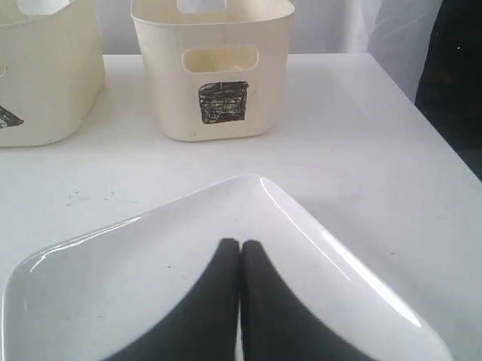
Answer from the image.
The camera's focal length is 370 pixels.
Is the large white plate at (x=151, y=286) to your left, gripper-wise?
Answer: Yes
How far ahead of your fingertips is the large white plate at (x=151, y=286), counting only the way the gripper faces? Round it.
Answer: 15 centimeters from the fingertips.
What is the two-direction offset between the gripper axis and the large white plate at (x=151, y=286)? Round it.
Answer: Move 7 centimeters left and 13 centimeters down.
